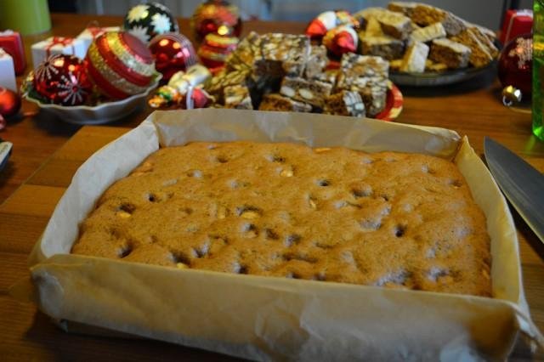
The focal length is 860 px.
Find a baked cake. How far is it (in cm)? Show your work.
Location: (297, 217)
Edge pixels: (96, 203), (484, 227)
Size in the image = √((484 - 96)² + (227 - 203)²) = 389 px
Actual size ≈ 34.2 cm
Depth = focal length · actual size / size in the image = 860 · 34.2 / 389 = 75.6 cm
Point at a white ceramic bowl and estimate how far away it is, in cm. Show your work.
Location: (97, 110)
Edge pixels: (25, 98), (144, 102)
Size in the image = √((144 - 25)² + (102 - 98)²) = 119 px
Actual size ≈ 13.8 cm
Depth = focal length · actual size / size in the image = 860 · 13.8 / 119 = 99.7 cm
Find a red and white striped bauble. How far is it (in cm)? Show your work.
Location: (120, 65)
Edge pixels: (92, 42), (147, 87)
Size in the image = √((147 - 92)² + (87 - 42)²) = 71 px
Actual size ≈ 8.3 cm
Depth = focal length · actual size / size in the image = 860 · 8.3 / 71 = 100.5 cm
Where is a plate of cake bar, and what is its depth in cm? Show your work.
Location: (303, 80)
Edge pixels: (215, 75), (399, 90)
Size in the image = √((399 - 215)² + (90 - 75)²) = 185 px
Actual size ≈ 22.0 cm
Depth = focal length · actual size / size in the image = 860 · 22.0 / 185 = 102.3 cm
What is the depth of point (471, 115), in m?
1.047
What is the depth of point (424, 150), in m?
0.848
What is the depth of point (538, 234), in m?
0.786
